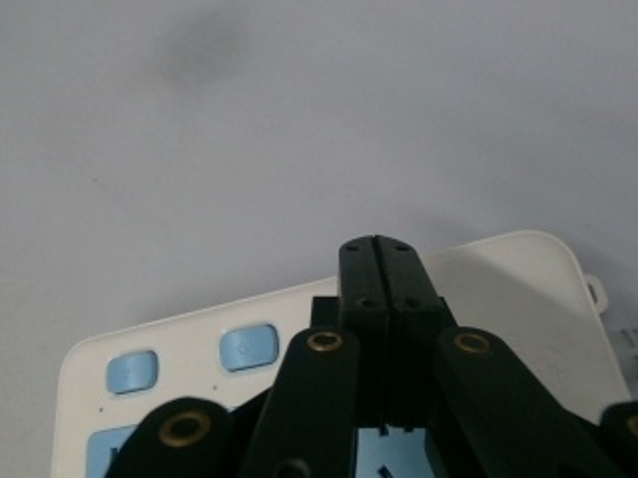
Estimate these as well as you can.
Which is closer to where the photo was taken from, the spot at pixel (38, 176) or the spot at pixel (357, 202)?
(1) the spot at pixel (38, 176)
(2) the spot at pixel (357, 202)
2
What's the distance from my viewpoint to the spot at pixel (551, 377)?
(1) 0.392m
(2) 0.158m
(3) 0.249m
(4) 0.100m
4
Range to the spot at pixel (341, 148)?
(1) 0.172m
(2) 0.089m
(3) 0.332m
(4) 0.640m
1
